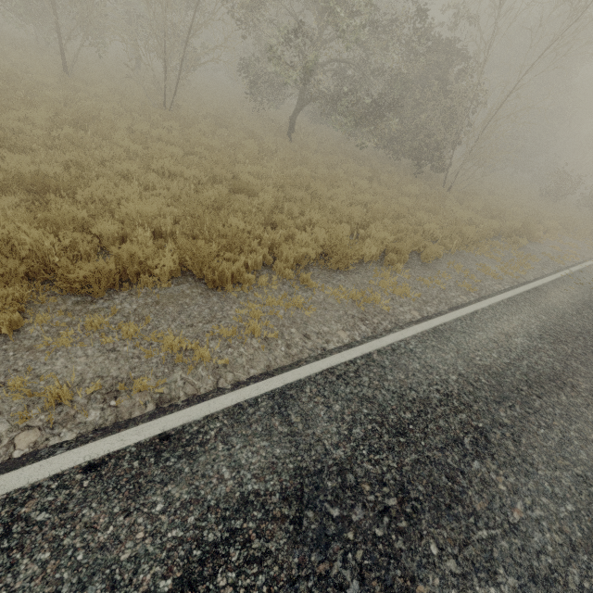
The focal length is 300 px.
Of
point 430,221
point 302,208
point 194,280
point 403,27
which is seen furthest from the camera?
point 403,27

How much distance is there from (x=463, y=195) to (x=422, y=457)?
15.7 meters

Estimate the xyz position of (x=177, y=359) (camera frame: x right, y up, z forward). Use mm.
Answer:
(-1476, -787, 3676)

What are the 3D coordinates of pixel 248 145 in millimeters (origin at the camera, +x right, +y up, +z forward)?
(-1945, 6137, 12086)

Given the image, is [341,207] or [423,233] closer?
[341,207]

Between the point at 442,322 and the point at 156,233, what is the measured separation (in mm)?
5942

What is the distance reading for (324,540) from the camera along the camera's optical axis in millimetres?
2480

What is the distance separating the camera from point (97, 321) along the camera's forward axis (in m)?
3.68

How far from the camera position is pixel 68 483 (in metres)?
2.40

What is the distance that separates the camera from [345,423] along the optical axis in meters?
3.43

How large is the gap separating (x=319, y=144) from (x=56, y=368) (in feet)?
61.2

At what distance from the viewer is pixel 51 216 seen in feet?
15.3

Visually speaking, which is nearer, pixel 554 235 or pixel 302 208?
pixel 302 208

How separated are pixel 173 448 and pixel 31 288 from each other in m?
3.08

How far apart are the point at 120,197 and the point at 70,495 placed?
5561 millimetres

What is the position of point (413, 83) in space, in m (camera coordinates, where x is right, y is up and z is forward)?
(6.43, 11.67, 16.27)

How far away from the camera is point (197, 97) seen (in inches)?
760

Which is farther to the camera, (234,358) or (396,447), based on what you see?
(234,358)

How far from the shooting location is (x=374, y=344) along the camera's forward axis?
476 cm

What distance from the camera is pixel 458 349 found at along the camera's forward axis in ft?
16.9

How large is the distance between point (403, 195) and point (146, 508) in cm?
1436

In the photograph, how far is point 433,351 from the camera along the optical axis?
4.94 metres

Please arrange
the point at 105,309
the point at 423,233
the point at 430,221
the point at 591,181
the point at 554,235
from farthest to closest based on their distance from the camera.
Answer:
the point at 591,181
the point at 554,235
the point at 430,221
the point at 423,233
the point at 105,309
